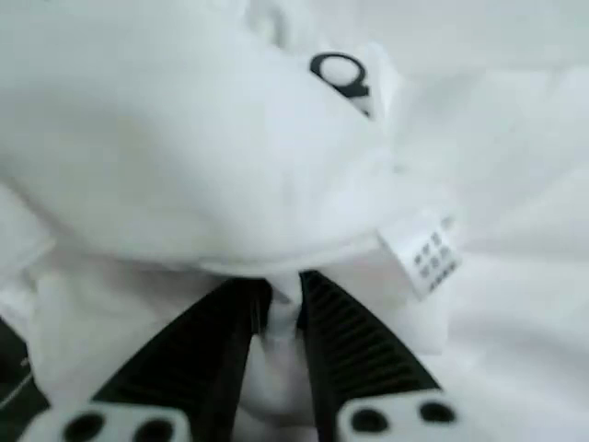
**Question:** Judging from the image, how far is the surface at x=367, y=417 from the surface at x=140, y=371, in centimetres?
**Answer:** Around 5.5 centimetres.

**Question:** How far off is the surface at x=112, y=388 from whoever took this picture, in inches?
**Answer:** Around 3.8 inches.

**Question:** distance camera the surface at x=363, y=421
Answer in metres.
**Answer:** Around 0.086 metres.

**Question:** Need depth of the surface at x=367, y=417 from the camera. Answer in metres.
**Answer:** Around 0.086 metres.

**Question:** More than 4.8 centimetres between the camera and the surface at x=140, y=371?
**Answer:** Yes.

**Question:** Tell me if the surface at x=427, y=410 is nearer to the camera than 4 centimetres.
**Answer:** No.

